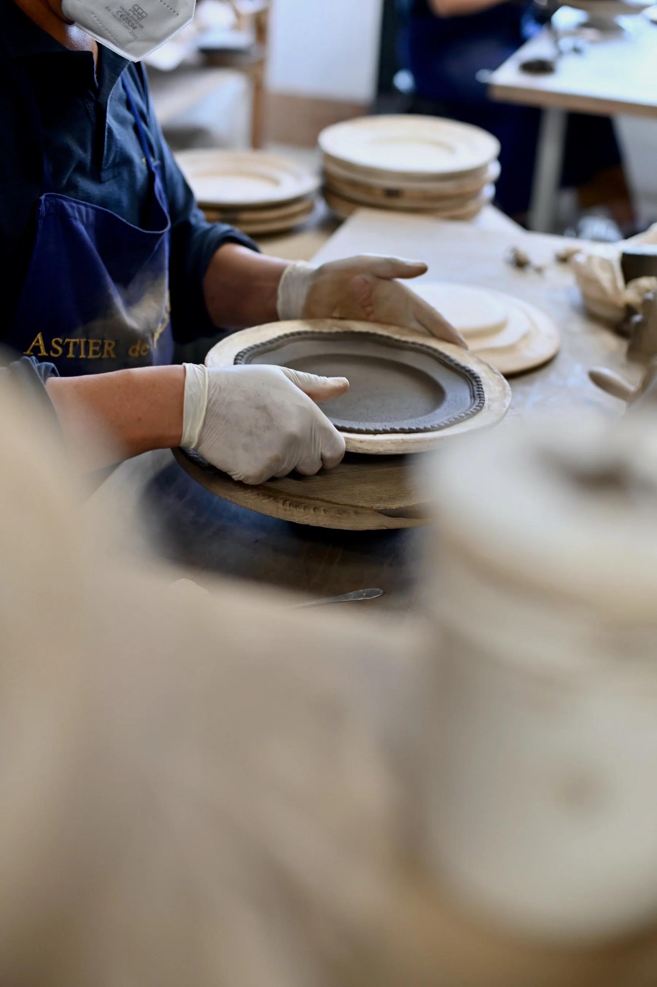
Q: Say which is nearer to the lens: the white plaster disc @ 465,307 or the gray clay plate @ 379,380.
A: the gray clay plate
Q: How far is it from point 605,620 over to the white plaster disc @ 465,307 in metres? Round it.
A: 0.8 meters
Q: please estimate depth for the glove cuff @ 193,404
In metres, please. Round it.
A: 1.2 meters
